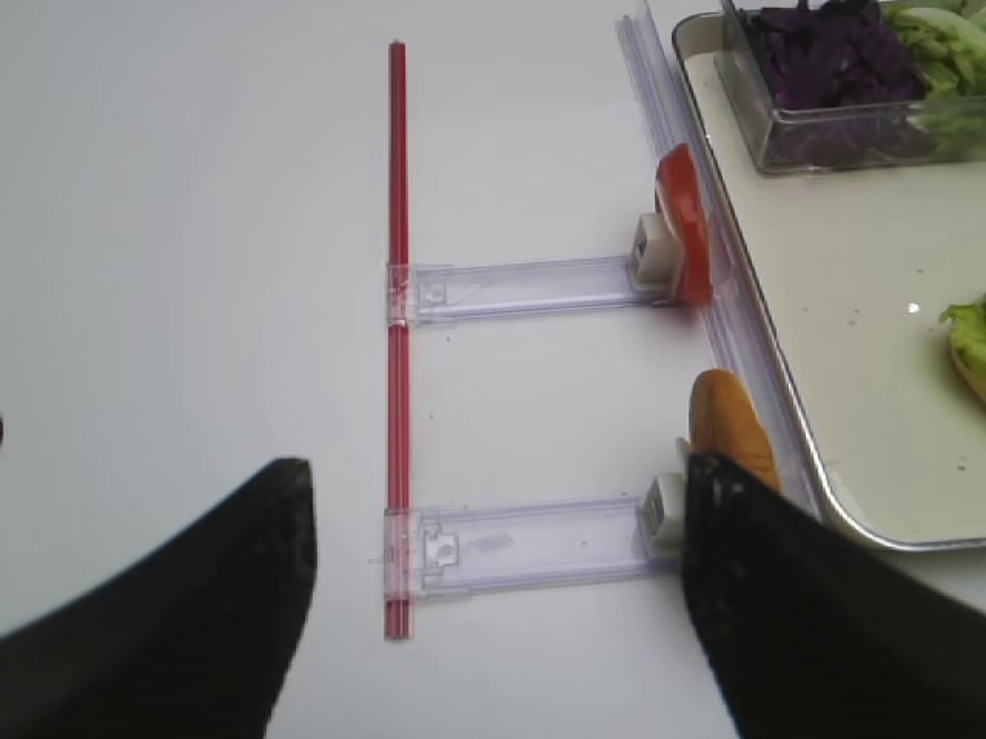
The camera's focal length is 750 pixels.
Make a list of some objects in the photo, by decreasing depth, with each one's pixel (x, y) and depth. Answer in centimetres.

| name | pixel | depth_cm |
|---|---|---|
| green lettuce | [948, 48] | 46.3 |
| purple lettuce | [838, 53] | 45.7 |
| clear plastic container | [780, 140] | 43.6 |
| white tray | [855, 273] | 41.1 |
| clear plastic rail | [421, 294] | 41.1 |
| white plastic block | [657, 257] | 38.4 |
| red plastic piece | [677, 171] | 37.5 |
| clear plastic rail | [430, 553] | 33.2 |
| red strip | [398, 611] | 31.9 |
| brown bread roll | [723, 419] | 27.0 |

